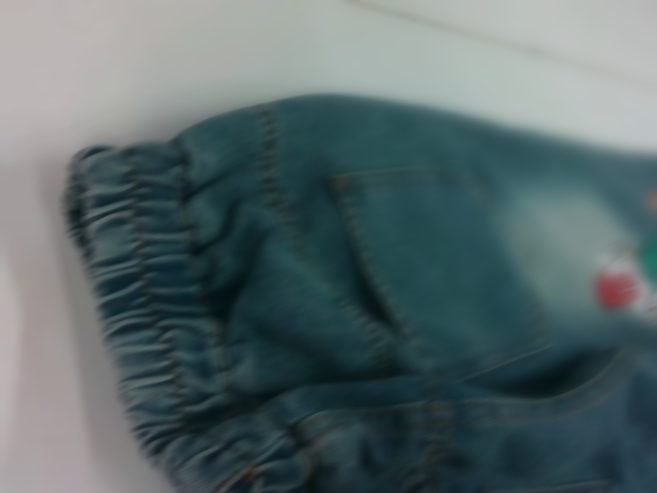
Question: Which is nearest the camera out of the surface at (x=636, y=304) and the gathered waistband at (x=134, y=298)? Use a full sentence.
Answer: Between the surface at (x=636, y=304) and the gathered waistband at (x=134, y=298), the one closer to the camera is the gathered waistband at (x=134, y=298).

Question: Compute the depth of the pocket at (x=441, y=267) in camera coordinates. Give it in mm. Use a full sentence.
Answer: Seen from the camera, the pocket at (x=441, y=267) lies at a depth of 326 millimeters.

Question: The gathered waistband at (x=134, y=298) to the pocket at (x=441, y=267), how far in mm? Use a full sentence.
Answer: The distance from the gathered waistband at (x=134, y=298) to the pocket at (x=441, y=267) is 163 millimeters.

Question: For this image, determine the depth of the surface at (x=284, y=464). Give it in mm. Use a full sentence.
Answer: Looking through the camera, the surface at (x=284, y=464) is about 215 millimeters away.

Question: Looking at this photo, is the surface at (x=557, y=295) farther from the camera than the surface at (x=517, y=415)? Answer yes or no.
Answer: yes

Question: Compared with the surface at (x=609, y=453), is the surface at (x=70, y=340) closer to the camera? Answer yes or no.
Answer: yes

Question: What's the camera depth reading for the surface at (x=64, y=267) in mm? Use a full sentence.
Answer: From where the picture was taken, the surface at (x=64, y=267) is about 227 millimeters away.

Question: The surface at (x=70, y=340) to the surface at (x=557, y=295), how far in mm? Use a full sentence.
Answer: The surface at (x=557, y=295) lies at a distance from the surface at (x=70, y=340) of about 271 millimeters.

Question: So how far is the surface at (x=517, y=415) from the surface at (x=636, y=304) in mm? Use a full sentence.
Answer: The surface at (x=517, y=415) and the surface at (x=636, y=304) are 184 millimeters apart.

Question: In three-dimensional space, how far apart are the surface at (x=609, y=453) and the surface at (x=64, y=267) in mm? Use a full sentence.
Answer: The distance from the surface at (x=609, y=453) to the surface at (x=64, y=267) is 272 millimeters.

